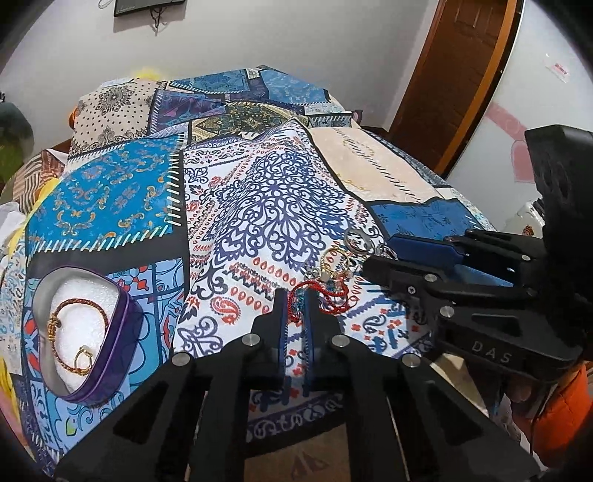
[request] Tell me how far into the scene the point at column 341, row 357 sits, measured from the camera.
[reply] Its depth is about 72 millimetres.
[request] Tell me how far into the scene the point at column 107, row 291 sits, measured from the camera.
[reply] Its depth is about 109 millimetres.
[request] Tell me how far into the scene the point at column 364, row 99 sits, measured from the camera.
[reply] Its depth is about 1676 millimetres.
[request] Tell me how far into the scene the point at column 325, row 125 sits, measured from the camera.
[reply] Its depth is about 539 millimetres.
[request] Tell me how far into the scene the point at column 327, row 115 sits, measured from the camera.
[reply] Its depth is about 530 millimetres.
